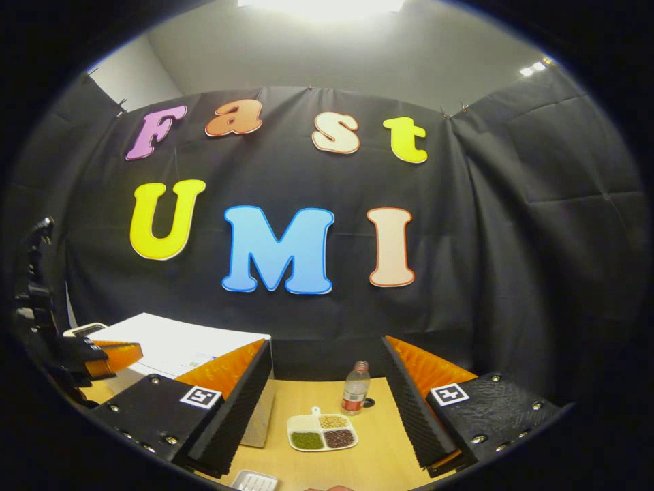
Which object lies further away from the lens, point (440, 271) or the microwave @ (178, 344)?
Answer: point (440, 271)
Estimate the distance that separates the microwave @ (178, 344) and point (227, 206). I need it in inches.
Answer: approximately 18.9 in
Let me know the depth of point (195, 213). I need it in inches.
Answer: approximately 23.4 in
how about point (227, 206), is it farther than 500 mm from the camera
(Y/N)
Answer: Y
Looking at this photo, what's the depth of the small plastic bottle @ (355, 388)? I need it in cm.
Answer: approximately 40.2 cm
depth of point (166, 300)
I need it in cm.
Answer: approximately 55.9 cm
